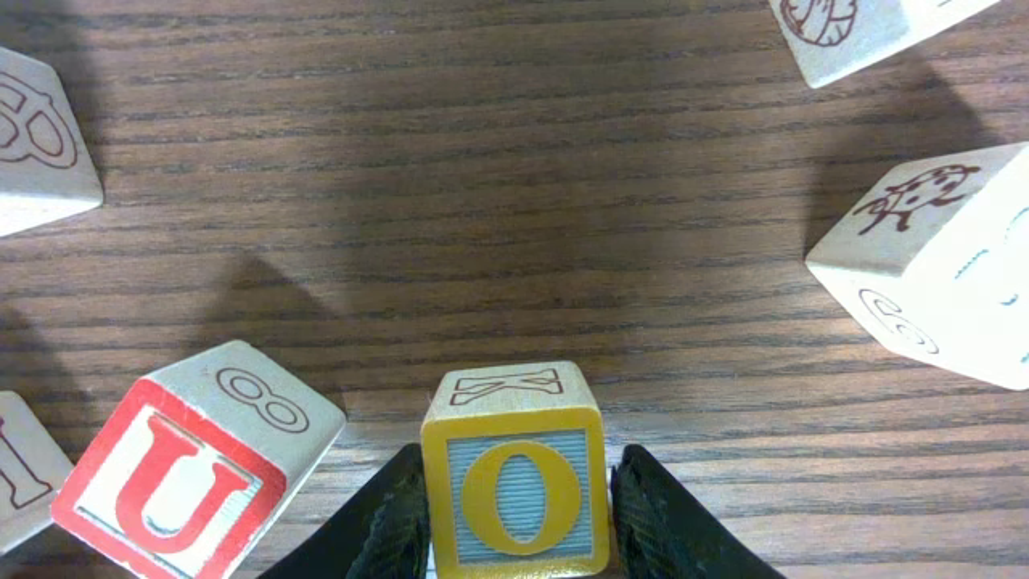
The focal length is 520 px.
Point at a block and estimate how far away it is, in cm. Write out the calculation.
Position in the image: (209, 447)
Endpoints: (118, 408), (274, 519)
Span in pixels = √((274 - 118)² + (519 - 408)²) = 191 px
True span ≈ 3.0 cm
Distance = focal length · true span / span in pixels = 520 · 3.0 / 191 = 8.2 cm
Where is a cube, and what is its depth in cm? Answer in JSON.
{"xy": [917, 262], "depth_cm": 8.3}
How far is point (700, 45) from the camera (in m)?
0.107
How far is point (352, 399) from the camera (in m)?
0.114
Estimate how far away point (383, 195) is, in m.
0.109
